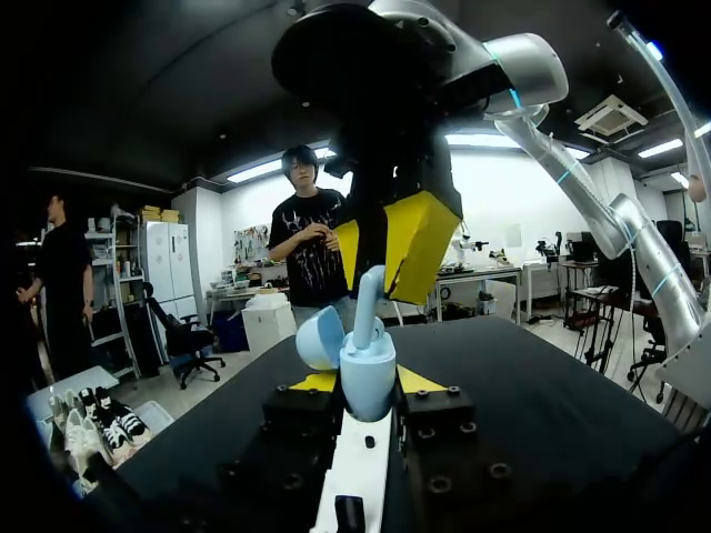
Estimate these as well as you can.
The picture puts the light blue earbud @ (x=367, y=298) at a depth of 8.7 centimetres.
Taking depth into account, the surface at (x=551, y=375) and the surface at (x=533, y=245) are 335.3 centimetres apart.
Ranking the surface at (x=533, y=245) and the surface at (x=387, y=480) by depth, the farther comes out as the surface at (x=533, y=245).
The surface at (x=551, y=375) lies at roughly 27.8 centimetres from the camera.
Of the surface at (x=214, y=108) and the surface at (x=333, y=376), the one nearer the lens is the surface at (x=333, y=376).
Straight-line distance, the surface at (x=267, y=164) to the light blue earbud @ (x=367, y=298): 340.6 centimetres.
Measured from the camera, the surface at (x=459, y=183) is 294.3 centimetres away.
